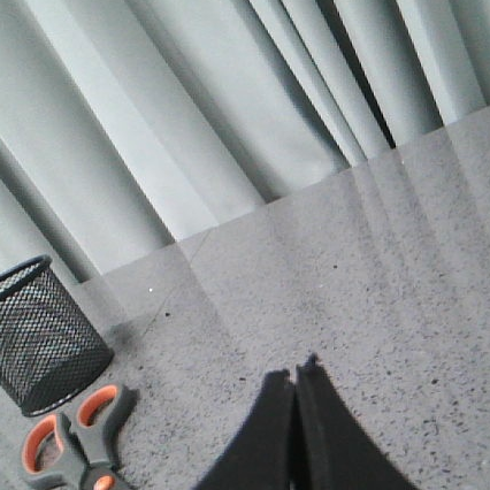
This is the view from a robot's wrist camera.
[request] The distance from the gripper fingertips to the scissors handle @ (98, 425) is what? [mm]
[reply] roughly 275 mm
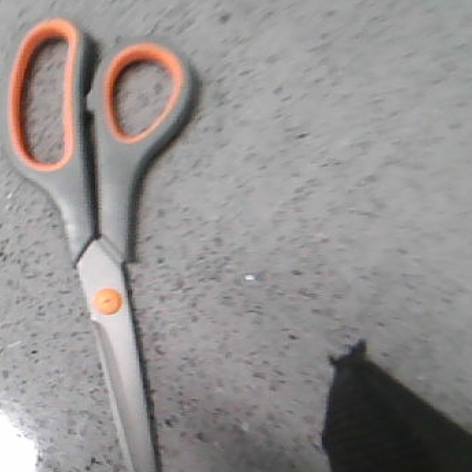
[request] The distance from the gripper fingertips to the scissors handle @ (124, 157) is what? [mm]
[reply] roughly 155 mm
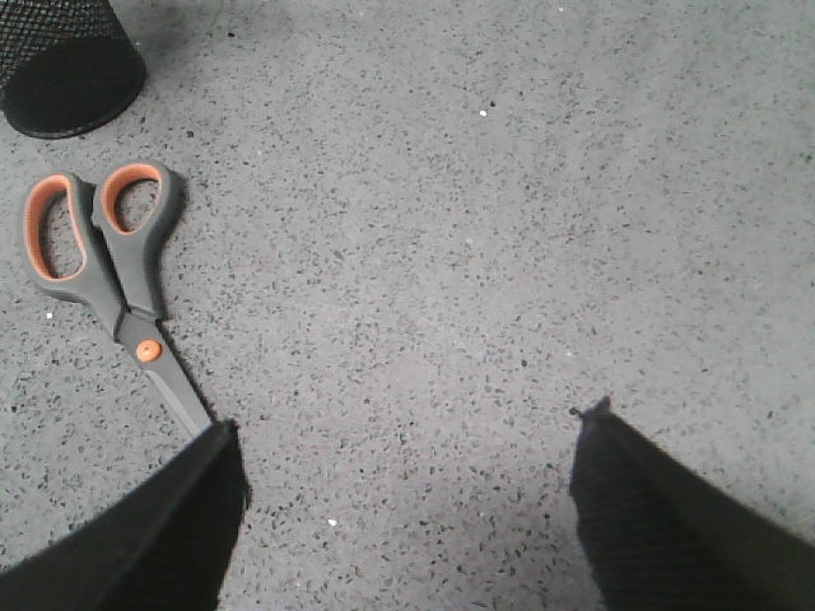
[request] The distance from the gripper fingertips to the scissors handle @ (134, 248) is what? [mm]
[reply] roughly 227 mm
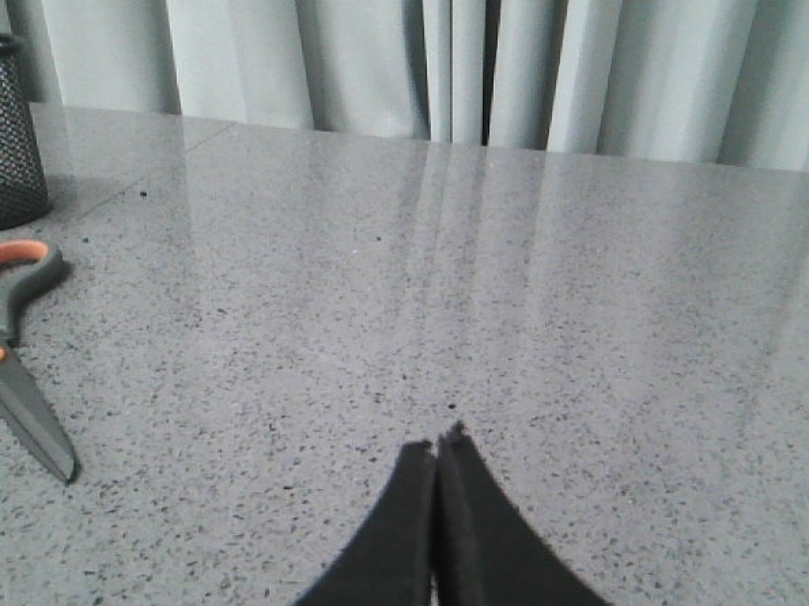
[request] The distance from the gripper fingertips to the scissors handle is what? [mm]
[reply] roughly 281 mm
